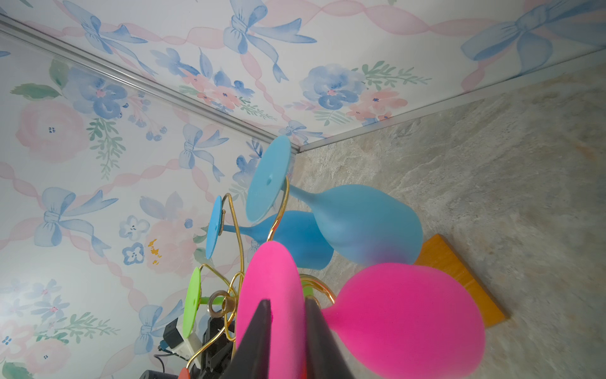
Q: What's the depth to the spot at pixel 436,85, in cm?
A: 39.1
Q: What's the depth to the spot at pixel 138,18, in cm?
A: 42.7
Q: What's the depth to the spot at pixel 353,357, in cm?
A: 39.7
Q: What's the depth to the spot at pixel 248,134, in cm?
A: 81.9
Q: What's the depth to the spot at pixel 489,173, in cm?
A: 31.8
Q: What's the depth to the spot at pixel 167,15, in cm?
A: 40.1
